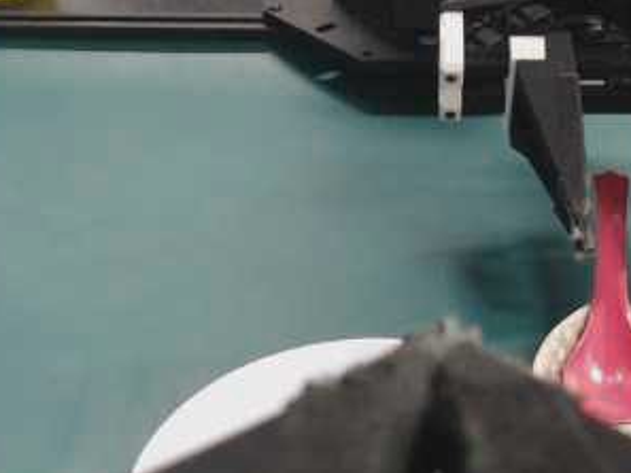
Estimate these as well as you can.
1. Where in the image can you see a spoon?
x=612, y=334
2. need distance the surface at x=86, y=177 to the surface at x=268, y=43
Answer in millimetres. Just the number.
179
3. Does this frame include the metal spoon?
No.
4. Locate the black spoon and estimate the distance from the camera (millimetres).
Not in the image.
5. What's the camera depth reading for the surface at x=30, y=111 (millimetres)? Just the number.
784
